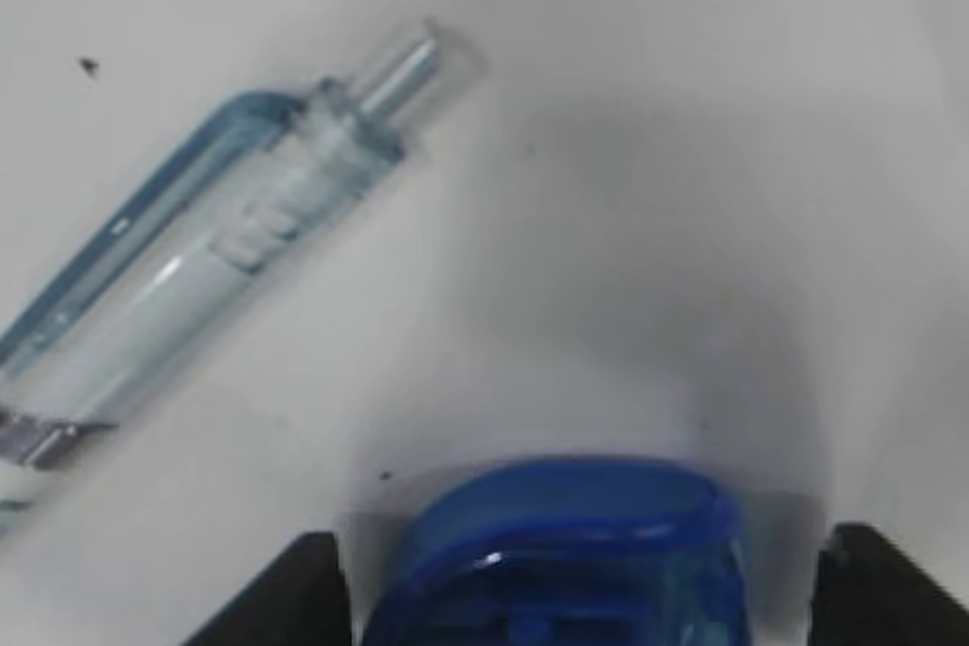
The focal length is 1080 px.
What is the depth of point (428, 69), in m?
0.11
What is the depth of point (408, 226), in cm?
11.6
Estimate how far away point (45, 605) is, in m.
0.13
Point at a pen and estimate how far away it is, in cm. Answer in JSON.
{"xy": [277, 164], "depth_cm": 10.7}
